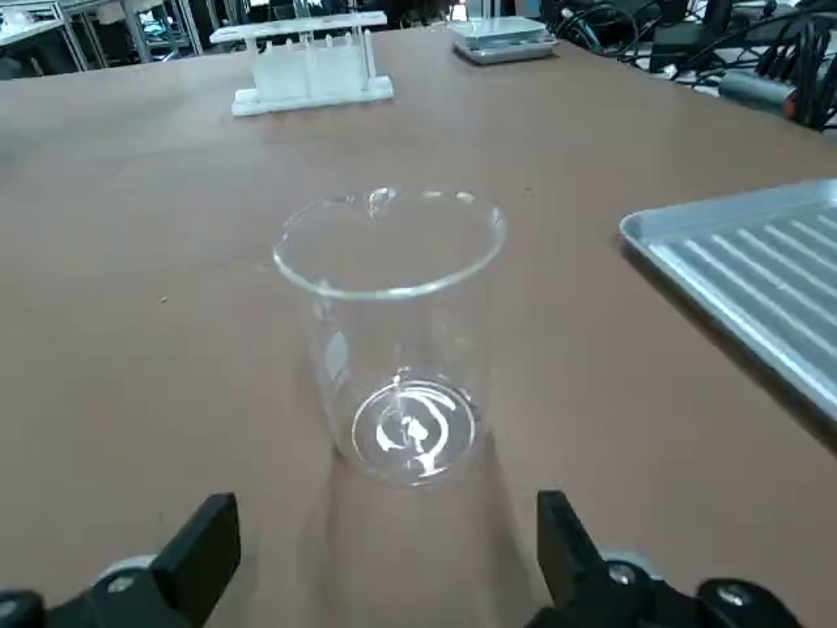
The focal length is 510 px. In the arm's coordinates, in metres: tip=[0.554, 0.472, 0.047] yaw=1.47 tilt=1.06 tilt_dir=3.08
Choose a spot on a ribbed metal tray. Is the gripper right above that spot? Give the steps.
Ribbed metal tray: at (753, 255)
Spot straight below the gripper: (404, 563)
Error right in the image ≈ 0.216 m
Error up in the image ≈ 0.185 m
Image right, in the arm's axes = (cos(yaw), sin(yaw)) = (cos(1.47), sin(1.47)) = (0.101, 0.995)
Image up, in the arm's axes = (-sin(yaw), cos(yaw)) = (-0.995, 0.101)
Move = error right · image right + error up · image up = 0.216 · (0.101, 0.995) + 0.185 · (-0.995, 0.101) = (-0.162, 0.234) m
New position = tip + move = (0.554, 0.472) + (-0.162, 0.234) = (0.392, 0.706) m
Length of the move = √((-0.162)² + 0.234²) = 0.285 m
Lined up (within 0.02 m)? 0.285 ≥ 0.02, so no
